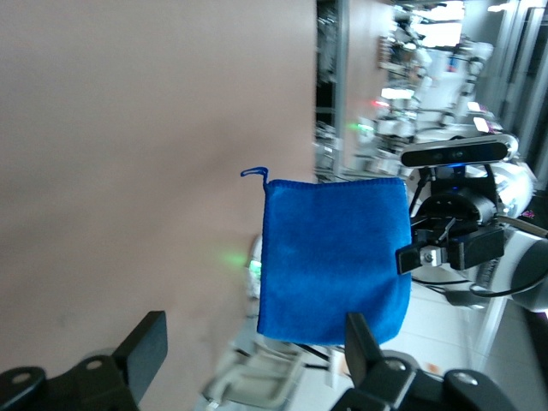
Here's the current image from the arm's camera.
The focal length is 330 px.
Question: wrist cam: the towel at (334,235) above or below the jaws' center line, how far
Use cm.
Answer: 3.0 cm up

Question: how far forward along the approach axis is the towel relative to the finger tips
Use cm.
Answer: ~11.8 cm

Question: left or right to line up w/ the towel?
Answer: right

